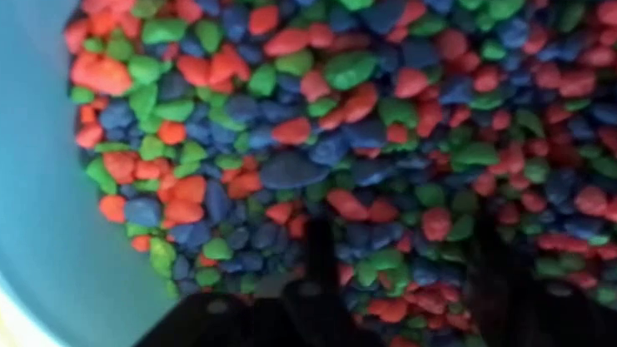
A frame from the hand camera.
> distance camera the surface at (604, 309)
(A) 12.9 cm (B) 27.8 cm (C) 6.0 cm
(A)
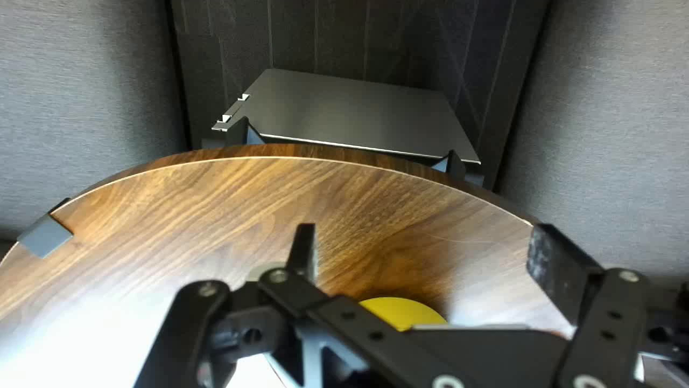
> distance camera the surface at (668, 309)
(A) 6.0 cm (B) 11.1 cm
(B)
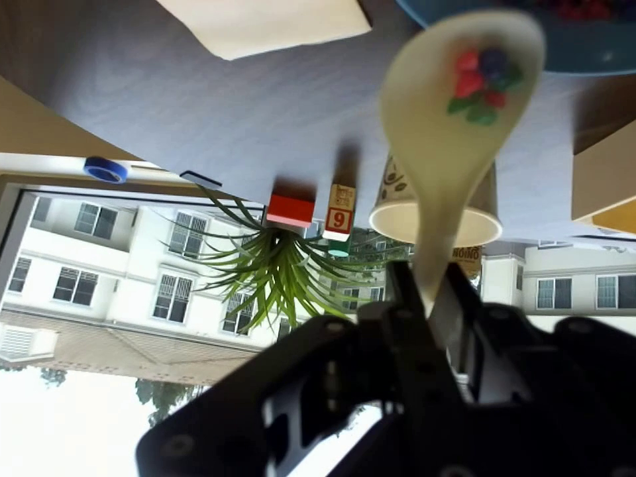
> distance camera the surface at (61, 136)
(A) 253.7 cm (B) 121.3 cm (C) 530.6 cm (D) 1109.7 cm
(B)
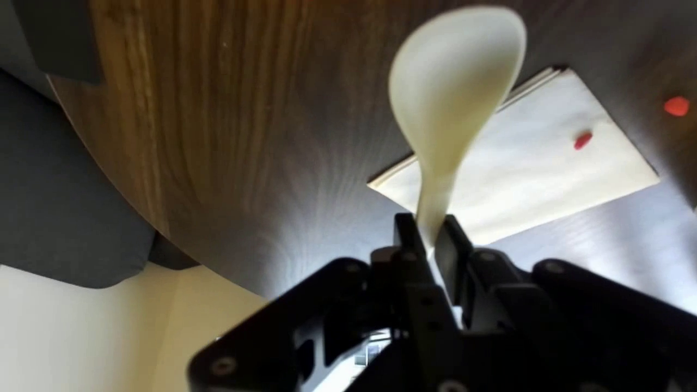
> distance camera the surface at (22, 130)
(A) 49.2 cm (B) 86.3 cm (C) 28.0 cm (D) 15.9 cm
(B)
